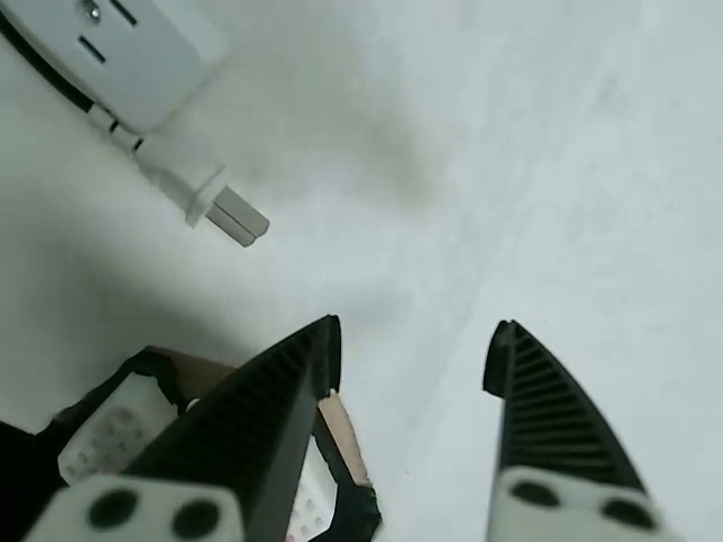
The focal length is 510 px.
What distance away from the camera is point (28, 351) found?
188 millimetres

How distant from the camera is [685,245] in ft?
0.497

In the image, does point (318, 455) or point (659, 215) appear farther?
point (318, 455)

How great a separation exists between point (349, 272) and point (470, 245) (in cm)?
3.9

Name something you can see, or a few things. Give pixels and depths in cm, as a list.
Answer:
- white outlet socket (114, 46): 11.1 cm

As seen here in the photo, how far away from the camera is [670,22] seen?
0.403ft

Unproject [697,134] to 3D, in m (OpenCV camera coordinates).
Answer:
(0.086, -0.036, 0.136)

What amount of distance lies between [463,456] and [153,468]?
146 millimetres

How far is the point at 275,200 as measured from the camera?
0.500 ft

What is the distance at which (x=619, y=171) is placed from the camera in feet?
0.465

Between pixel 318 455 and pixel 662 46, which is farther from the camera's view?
pixel 318 455

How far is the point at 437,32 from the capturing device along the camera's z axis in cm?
12.7

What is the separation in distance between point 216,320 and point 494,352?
0.100 m

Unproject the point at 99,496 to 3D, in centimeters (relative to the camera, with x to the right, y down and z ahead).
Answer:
(-3.9, 3.2, 7.3)

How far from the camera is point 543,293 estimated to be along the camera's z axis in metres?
0.163

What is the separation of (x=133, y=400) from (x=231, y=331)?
1.66 inches

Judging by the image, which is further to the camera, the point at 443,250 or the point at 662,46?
the point at 443,250

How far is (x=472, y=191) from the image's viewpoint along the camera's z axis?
5.79 inches
